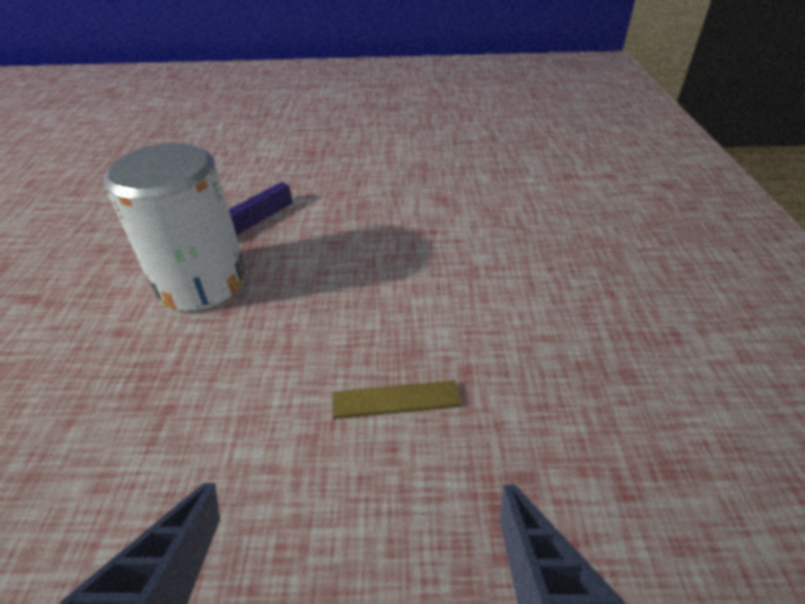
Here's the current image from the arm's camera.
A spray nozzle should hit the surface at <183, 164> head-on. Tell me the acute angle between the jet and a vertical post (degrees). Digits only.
0
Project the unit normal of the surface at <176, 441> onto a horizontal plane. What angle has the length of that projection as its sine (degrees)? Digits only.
0
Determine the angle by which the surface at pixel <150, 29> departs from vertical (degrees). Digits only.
0
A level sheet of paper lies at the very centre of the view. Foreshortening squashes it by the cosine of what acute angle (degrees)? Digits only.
47
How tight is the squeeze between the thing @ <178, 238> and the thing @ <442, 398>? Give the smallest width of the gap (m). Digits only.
0.131
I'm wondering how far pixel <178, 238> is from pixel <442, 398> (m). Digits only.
0.213
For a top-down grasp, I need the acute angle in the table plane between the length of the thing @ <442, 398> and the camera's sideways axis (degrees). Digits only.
6
